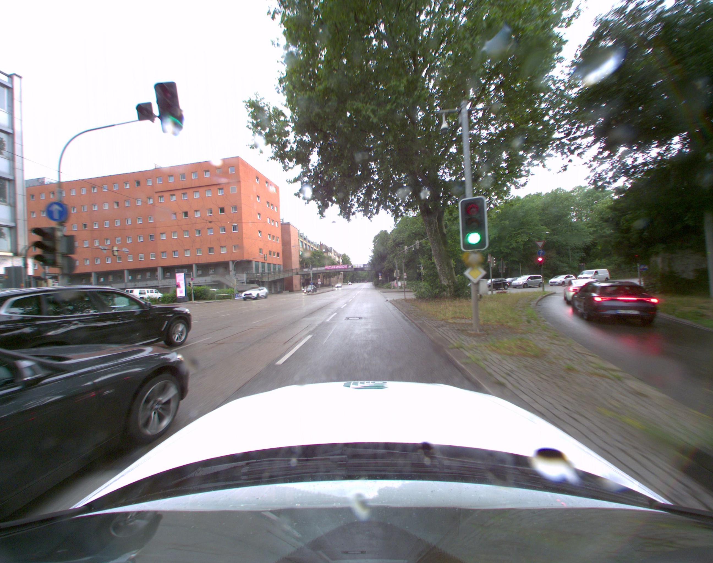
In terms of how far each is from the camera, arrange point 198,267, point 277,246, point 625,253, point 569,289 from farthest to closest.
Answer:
point 277,246
point 198,267
point 625,253
point 569,289

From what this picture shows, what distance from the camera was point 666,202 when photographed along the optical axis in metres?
13.1

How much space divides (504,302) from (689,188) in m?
10.0

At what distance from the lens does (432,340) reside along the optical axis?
6.59 metres

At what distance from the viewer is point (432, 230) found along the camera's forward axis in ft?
64.4

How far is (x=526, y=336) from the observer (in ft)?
21.2

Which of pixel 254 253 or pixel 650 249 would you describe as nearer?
pixel 650 249

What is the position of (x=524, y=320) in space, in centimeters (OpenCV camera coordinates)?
(543, 132, 887)

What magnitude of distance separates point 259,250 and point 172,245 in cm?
1715

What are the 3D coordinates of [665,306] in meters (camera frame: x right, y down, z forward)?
(13.44, 1.14, 11.78)

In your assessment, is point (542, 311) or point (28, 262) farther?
point (28, 262)

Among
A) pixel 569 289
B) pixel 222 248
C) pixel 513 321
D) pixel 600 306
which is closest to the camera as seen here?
pixel 513 321

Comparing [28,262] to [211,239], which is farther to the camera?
[211,239]

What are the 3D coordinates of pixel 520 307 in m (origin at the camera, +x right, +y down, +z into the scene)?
(7.52, 1.30, 12.61)

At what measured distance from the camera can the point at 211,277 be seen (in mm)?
51209

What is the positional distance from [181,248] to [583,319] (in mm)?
64684

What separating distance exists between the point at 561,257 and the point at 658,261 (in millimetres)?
45046

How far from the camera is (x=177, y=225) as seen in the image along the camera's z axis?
55.5 m

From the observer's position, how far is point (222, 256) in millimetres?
53808

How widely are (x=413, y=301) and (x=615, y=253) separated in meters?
15.0

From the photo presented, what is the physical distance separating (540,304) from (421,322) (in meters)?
10.2

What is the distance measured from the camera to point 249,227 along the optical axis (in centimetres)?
5562

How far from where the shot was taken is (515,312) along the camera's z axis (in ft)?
35.2
